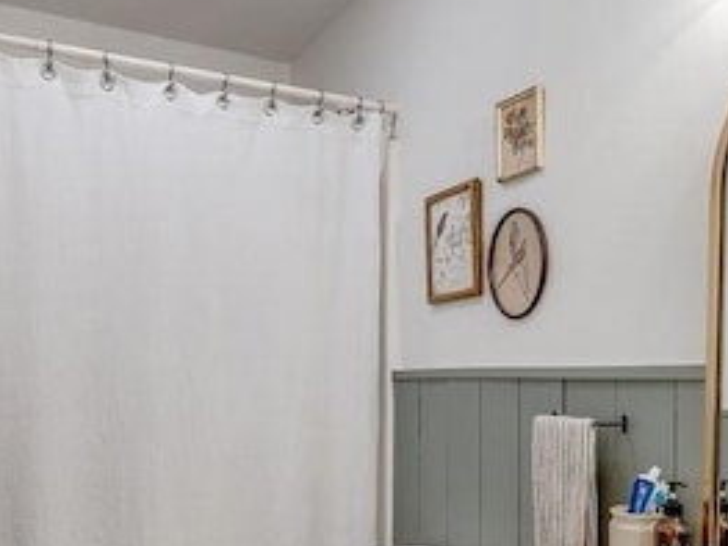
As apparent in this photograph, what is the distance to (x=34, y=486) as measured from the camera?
1759 millimetres

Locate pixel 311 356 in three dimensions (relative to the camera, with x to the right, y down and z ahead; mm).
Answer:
(-142, 240, 2097)

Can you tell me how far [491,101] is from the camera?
6.19 feet

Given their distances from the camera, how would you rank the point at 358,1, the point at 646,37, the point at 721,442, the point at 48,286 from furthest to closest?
the point at 358,1, the point at 48,286, the point at 646,37, the point at 721,442

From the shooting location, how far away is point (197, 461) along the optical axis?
1926mm

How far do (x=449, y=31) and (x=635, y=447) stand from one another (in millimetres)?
1196

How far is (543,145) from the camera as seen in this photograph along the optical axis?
1694 mm

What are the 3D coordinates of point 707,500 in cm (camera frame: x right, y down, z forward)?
(58, 38, 121)

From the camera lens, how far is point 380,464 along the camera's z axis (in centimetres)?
220

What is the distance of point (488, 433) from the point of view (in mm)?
1792

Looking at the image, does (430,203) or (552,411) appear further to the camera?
(430,203)

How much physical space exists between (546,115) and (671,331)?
1.91 feet

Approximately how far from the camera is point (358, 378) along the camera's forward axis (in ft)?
7.05

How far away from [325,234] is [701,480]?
4.07 ft

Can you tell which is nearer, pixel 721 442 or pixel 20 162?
pixel 721 442

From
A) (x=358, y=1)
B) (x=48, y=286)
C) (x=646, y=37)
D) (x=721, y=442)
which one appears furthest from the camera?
(x=358, y=1)

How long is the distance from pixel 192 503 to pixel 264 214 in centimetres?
79

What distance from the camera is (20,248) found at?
1844 mm

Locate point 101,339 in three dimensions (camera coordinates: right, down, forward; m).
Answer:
(-0.64, 0.17, 1.87)

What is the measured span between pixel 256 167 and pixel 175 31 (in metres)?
1.00

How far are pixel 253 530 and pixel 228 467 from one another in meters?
0.18

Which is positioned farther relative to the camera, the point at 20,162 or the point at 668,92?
the point at 20,162

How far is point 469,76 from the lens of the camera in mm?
1974
